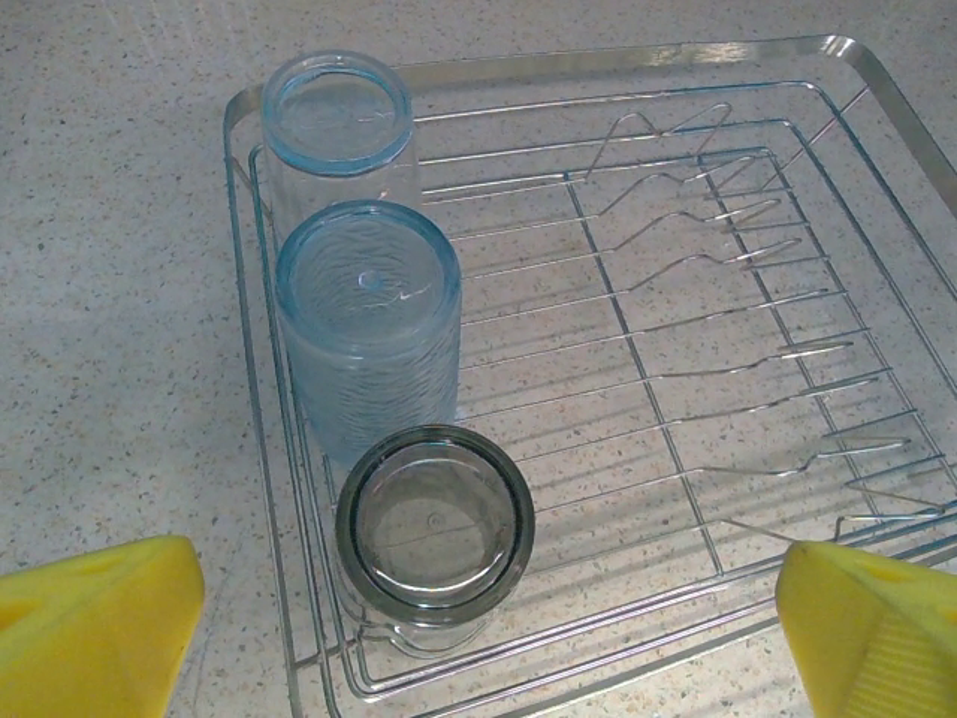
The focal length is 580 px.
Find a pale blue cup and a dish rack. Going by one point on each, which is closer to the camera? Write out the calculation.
Pale blue cup: pixel (370, 314), depth ≈ 20.0 cm
Dish rack: pixel (643, 359), depth ≈ 38.9 cm
Comparison: 20.0 < 38.9
Answer: pale blue cup
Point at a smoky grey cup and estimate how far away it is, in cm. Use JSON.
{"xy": [434, 524], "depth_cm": 17.2}
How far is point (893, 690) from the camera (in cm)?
6.8
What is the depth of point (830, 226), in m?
0.457
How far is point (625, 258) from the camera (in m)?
0.420
